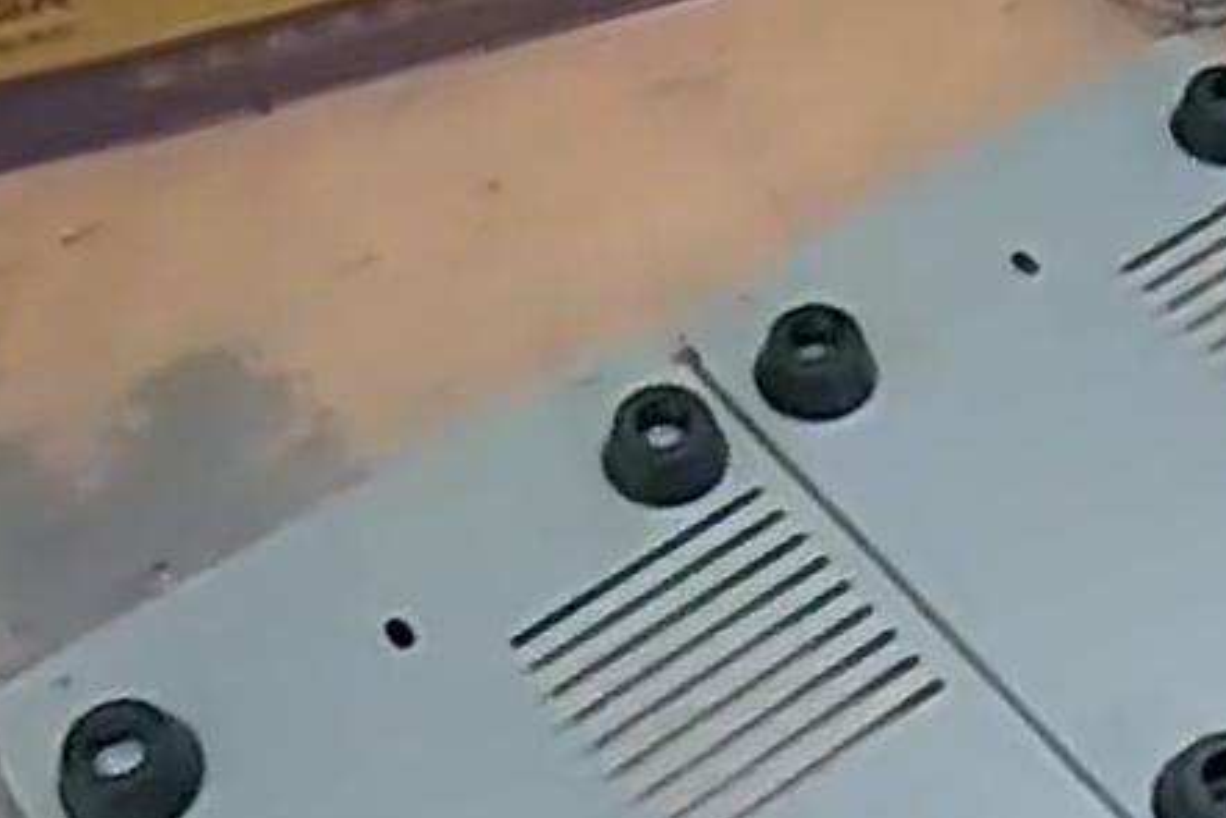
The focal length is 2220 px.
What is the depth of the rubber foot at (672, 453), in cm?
44.1
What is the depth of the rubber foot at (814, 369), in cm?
45.6
